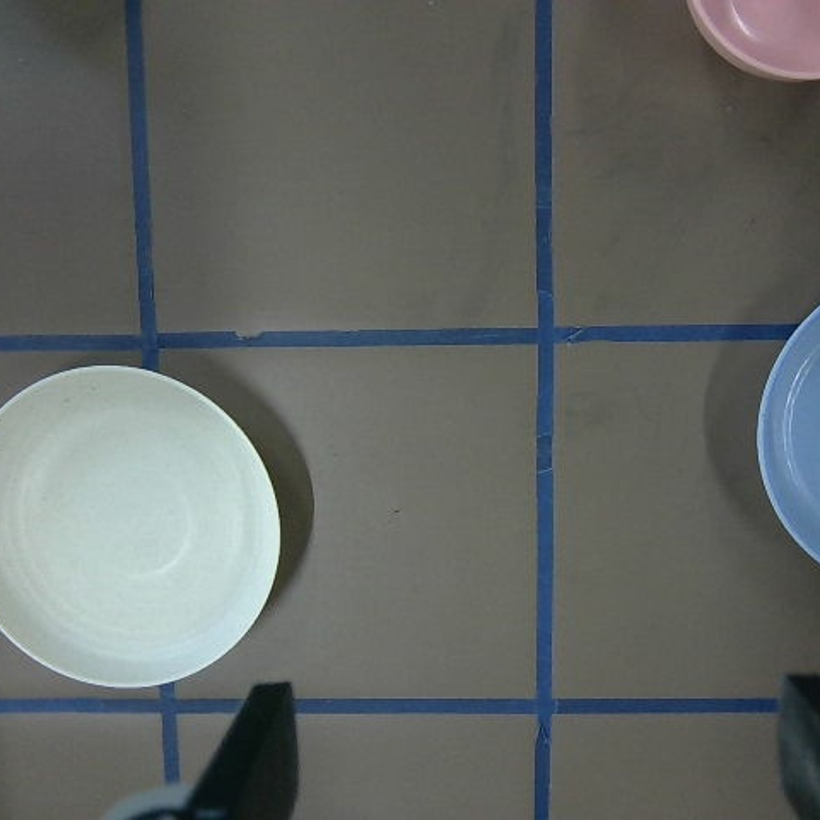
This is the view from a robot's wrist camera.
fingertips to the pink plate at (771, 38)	Right: 16cm, up: 24cm and forward: 32cm.
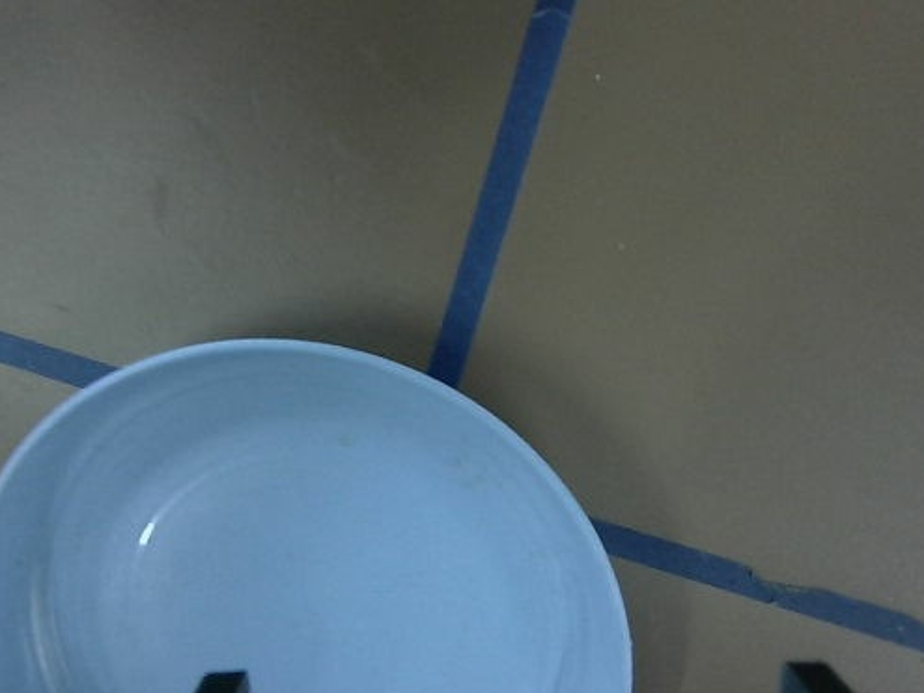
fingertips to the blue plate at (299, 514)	Left: 6cm, up: 0cm and forward: 10cm.
